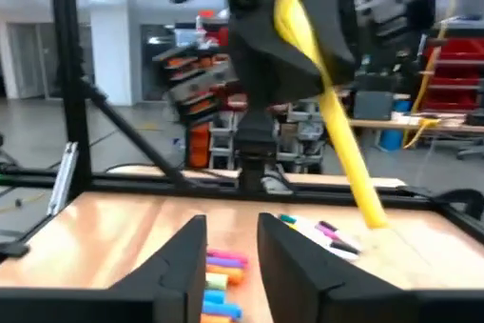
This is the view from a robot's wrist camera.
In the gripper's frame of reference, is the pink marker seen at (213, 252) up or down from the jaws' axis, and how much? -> down: 0.198 m
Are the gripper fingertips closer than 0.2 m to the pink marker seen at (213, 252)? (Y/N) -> N
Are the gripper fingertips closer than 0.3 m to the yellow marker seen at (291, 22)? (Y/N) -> Y
